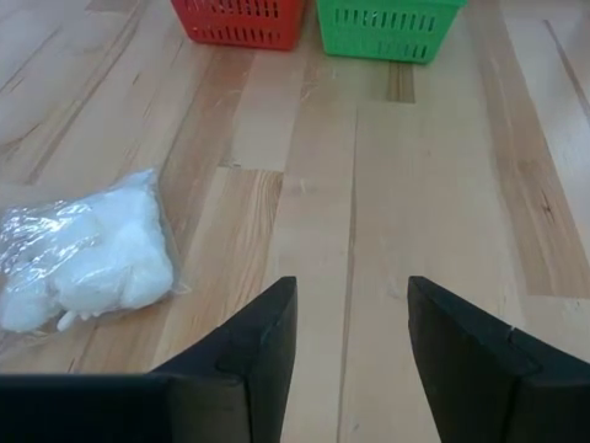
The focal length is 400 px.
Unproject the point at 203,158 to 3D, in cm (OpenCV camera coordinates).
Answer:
(-6.0, -4.2, 26.8)

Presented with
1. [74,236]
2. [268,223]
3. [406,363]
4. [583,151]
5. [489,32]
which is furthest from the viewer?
[489,32]

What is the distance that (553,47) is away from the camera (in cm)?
33.6

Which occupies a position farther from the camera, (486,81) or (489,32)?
(489,32)

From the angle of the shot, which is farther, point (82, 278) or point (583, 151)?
point (583, 151)

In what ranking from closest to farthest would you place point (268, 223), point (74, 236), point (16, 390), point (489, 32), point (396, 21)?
1. point (16, 390)
2. point (74, 236)
3. point (268, 223)
4. point (396, 21)
5. point (489, 32)

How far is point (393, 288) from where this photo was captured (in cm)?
20.5

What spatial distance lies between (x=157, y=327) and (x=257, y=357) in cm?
15.3

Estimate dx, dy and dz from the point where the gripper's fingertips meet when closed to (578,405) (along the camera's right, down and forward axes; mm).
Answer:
(16, 2, -64)

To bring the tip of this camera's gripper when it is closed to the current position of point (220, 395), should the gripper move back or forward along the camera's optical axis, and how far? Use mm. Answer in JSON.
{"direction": "back", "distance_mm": 64}

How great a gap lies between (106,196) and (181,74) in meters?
0.15

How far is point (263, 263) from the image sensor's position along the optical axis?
0.715 ft

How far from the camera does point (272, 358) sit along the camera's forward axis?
2.79 inches

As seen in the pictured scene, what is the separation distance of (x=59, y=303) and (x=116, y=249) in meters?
0.03

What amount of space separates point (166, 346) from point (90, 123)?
183 millimetres

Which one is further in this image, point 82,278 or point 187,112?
point 187,112

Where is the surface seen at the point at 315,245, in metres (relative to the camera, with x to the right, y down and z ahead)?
(0.012, 0.013, 0.224)

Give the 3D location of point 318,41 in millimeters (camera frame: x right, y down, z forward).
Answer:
(22, -158, 349)

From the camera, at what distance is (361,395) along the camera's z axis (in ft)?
0.57

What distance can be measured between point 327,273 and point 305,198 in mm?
53

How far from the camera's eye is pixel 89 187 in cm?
25.6

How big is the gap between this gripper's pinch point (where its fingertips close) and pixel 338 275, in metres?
0.10

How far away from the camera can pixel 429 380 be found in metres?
0.09

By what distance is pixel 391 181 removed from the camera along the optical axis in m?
0.25

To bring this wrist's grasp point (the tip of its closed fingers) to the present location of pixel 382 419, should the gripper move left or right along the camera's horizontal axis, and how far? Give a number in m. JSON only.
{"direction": "right", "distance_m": 0.021}

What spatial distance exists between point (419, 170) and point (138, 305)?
0.18 m

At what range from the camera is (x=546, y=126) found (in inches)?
10.86
